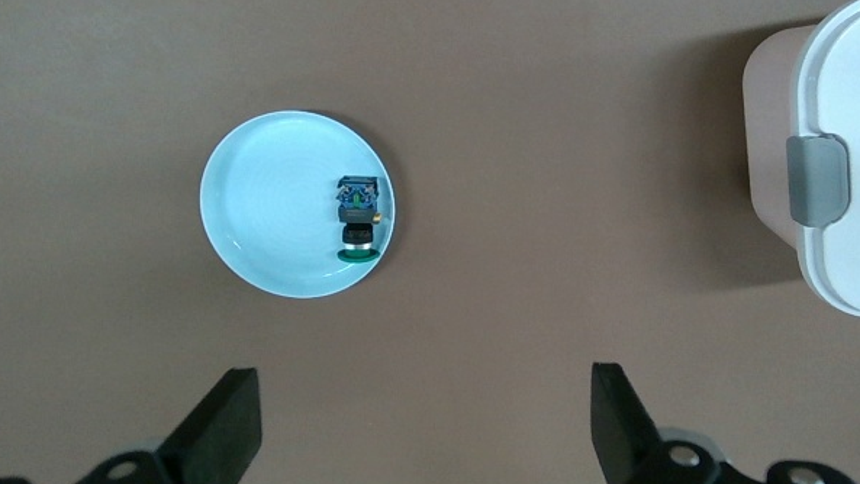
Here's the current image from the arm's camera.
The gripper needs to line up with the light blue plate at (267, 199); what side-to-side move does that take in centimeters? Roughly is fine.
left 18 centimeters

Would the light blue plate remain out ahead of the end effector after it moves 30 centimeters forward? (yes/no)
yes

